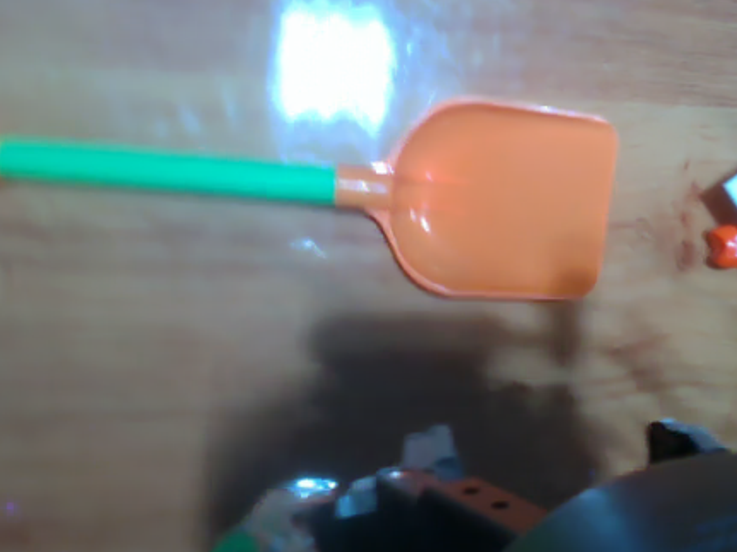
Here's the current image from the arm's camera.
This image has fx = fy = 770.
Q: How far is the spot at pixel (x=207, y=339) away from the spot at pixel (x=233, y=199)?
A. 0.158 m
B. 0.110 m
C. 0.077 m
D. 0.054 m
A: C.
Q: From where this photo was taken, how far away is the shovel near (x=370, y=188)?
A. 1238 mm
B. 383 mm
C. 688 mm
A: B.
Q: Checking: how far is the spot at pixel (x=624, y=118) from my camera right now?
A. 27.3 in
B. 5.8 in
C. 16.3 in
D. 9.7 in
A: C.
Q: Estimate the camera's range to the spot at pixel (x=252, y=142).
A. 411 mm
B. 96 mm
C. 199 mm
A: A.
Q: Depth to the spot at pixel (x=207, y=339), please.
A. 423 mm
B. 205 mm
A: A.
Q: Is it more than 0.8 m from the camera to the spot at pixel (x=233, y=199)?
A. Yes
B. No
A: B.
